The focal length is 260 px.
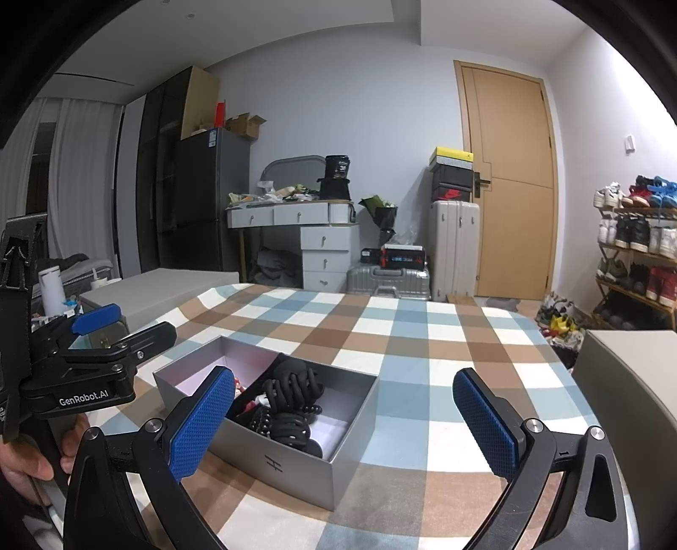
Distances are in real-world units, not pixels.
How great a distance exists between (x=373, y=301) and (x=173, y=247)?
2.28 metres

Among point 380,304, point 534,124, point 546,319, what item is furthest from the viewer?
point 534,124

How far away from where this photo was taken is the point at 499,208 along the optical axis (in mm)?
1774

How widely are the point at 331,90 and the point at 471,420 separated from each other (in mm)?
2491

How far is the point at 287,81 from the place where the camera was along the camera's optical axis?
1806 mm

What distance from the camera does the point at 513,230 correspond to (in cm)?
179.2

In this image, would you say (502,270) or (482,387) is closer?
(482,387)

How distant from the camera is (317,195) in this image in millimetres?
1814

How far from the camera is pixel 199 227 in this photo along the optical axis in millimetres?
1844

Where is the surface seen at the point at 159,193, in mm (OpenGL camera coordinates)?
(-1813, 977, -1937)

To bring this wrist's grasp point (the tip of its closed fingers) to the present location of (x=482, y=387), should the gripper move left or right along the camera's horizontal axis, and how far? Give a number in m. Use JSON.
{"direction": "right", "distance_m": 0.050}

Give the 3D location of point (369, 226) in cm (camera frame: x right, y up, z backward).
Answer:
(18.9, 52.4, -199.3)

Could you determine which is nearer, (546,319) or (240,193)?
(546,319)

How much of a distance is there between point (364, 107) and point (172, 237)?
2.07 metres

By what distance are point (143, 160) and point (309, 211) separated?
82.28 inches

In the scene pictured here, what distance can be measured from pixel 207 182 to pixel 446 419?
7.059ft

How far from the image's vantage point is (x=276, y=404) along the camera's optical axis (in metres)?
0.18

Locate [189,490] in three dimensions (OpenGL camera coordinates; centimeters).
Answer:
(-12.1, -15.4, -13.2)

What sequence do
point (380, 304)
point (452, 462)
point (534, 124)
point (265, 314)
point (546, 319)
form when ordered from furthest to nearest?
point (534, 124) > point (546, 319) > point (380, 304) > point (265, 314) > point (452, 462)

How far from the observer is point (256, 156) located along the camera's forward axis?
2.08 metres

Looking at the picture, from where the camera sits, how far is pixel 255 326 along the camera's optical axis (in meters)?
0.45

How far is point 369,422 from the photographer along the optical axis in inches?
7.44

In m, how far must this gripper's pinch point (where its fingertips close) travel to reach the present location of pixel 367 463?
0.12

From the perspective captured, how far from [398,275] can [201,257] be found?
1.59m

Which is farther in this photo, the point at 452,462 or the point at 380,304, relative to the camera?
the point at 380,304

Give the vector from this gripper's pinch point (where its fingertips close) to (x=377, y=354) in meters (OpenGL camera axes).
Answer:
(0.044, -0.049, -0.232)

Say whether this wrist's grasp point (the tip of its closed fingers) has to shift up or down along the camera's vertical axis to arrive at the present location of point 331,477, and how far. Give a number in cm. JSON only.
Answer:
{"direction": "down", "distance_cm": 6.8}
